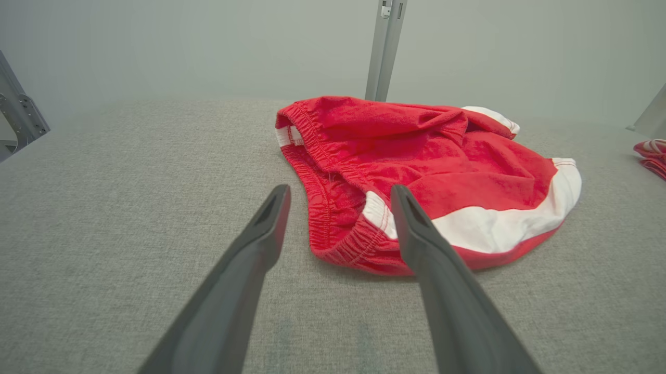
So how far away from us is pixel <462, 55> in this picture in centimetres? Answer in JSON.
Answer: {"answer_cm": 71}
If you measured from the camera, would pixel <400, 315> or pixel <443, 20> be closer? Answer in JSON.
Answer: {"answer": "pixel <400, 315>"}
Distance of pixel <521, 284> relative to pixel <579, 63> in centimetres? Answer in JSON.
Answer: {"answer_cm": 93}
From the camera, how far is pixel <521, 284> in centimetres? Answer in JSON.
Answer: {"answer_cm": 18}
